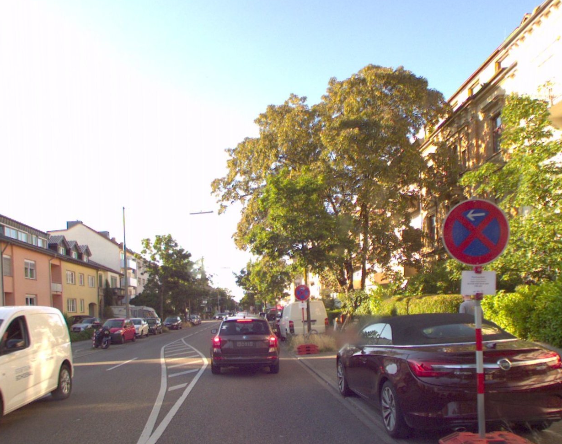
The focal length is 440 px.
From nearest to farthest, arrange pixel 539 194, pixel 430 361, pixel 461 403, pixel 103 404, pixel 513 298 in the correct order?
1. pixel 461 403
2. pixel 430 361
3. pixel 103 404
4. pixel 513 298
5. pixel 539 194

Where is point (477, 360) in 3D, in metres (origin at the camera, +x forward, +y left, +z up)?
(4.05, -1.76, -1.25)

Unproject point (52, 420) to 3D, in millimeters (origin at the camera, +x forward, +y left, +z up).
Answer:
(5811, 3380, -2839)

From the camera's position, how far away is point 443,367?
15.1ft

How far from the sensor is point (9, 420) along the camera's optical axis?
549cm

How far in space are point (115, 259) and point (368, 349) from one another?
215 feet

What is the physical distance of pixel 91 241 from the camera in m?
66.2

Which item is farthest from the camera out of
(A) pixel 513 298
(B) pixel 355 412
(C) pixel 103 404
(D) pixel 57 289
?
(D) pixel 57 289

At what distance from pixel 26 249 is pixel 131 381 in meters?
33.3

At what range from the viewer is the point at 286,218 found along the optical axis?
17.4 metres

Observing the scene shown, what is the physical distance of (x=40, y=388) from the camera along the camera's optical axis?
21.6ft

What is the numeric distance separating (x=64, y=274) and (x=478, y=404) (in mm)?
47364

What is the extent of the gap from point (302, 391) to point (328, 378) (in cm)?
172

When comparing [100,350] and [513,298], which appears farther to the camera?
[100,350]

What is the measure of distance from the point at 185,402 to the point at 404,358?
4009 millimetres

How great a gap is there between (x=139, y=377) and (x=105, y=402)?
3284 millimetres

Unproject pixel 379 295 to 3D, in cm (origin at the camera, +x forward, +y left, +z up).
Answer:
(2240, -480, -368)

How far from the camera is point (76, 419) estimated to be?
585 cm

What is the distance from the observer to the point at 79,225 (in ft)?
218

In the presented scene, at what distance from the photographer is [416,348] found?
4.70m

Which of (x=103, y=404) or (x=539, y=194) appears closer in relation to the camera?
(x=103, y=404)

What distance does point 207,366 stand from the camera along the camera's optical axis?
12058 millimetres

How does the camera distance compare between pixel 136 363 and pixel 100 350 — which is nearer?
pixel 136 363
